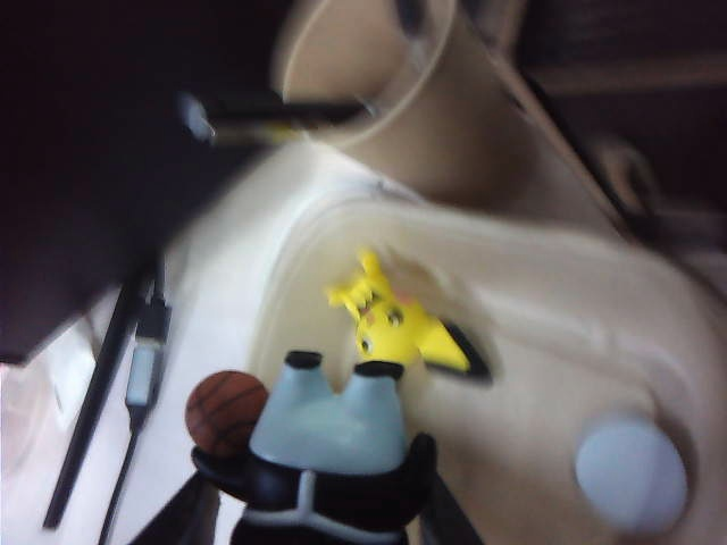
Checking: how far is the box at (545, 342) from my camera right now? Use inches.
7.7 in
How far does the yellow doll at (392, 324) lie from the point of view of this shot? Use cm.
22.1 cm
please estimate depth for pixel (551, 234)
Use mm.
172 mm
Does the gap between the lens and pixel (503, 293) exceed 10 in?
No
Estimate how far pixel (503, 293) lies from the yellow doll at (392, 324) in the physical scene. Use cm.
4.9 cm
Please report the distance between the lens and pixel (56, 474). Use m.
0.412 m
